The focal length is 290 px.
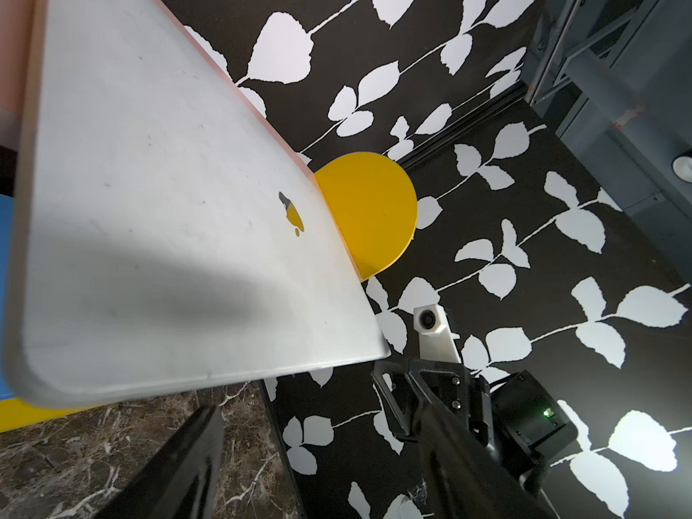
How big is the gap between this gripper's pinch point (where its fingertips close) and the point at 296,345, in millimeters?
43

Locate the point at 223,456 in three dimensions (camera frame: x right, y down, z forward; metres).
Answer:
(-0.034, 0.051, 0.079)

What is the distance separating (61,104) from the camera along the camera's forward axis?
72mm

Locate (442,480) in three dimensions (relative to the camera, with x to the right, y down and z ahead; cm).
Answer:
(2.4, 5.3, 7.9)

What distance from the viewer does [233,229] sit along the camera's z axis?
12.9 cm

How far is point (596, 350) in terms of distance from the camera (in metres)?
0.668

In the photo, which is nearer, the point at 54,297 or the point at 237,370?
the point at 54,297

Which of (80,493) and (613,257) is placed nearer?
(80,493)

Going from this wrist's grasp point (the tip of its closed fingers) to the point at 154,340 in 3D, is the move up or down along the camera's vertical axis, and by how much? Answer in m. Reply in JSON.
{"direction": "up", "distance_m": 0.029}

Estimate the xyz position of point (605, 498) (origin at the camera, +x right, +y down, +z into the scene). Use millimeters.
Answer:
(501, 434, 629)

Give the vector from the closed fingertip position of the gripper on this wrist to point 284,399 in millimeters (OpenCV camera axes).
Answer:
(-174, 331, 742)

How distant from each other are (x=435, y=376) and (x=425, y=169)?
660mm

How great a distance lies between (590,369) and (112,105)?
862 mm

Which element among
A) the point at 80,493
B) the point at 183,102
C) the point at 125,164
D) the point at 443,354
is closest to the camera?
the point at 125,164

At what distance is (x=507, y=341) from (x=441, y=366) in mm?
520

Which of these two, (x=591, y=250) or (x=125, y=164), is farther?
(x=591, y=250)

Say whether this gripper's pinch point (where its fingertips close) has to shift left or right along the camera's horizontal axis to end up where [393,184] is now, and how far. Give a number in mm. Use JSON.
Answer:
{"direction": "right", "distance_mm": 81}

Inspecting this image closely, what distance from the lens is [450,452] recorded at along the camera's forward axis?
0.074 metres

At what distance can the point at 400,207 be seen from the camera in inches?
18.01

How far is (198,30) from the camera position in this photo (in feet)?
1.106

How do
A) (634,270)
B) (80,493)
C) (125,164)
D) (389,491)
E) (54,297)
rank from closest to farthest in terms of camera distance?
(54,297)
(125,164)
(80,493)
(634,270)
(389,491)

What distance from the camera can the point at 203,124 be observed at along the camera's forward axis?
0.149m

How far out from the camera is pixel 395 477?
73.5 centimetres

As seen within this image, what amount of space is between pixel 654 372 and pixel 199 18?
966 mm

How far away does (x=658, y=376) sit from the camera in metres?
0.636

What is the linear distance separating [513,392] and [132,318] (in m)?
0.368

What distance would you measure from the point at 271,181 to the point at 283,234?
2.01 inches
